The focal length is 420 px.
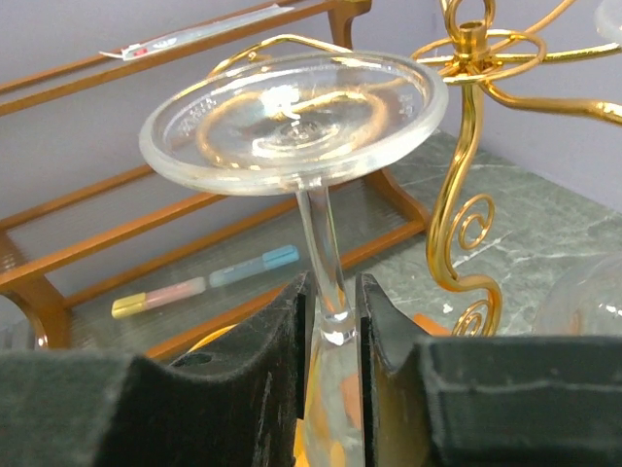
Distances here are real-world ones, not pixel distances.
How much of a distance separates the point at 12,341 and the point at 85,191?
0.239m

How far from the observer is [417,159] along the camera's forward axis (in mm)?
706

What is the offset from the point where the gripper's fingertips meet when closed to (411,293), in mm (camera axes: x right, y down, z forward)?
(111, 53, 342)

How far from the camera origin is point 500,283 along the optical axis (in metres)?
0.468

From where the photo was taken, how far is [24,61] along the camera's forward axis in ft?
1.600

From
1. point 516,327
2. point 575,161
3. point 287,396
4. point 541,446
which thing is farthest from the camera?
point 575,161

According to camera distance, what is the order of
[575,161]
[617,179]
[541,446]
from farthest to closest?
1. [575,161]
2. [617,179]
3. [541,446]

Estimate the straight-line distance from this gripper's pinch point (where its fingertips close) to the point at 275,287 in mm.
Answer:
394

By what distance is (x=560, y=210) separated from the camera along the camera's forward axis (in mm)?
531

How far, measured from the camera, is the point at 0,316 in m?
0.615

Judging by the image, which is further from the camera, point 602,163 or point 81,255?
point 602,163

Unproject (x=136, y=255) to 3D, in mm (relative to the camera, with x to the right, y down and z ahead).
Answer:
(-246, 31, 623)

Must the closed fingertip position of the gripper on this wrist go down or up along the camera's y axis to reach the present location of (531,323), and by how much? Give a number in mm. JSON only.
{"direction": "down", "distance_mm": 76}

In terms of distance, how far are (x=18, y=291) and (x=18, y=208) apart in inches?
3.91

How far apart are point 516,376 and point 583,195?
24.75 inches

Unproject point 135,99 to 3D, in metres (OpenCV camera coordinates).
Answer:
(-0.210, -0.161, 0.528)

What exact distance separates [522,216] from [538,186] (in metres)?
0.075

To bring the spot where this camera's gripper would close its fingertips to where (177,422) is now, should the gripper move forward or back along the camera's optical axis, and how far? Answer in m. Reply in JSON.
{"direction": "back", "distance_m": 0.104}

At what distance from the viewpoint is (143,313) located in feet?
1.858

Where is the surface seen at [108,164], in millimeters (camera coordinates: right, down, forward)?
(-251, -86, 550)

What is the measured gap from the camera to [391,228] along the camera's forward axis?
574 mm

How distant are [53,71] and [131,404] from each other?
1.746 feet

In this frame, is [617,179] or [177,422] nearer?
[177,422]

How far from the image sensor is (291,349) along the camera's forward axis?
0.325 ft

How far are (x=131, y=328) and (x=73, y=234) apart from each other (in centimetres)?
13.7

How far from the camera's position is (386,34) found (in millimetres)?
655

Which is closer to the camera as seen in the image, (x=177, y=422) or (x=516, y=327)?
(x=177, y=422)
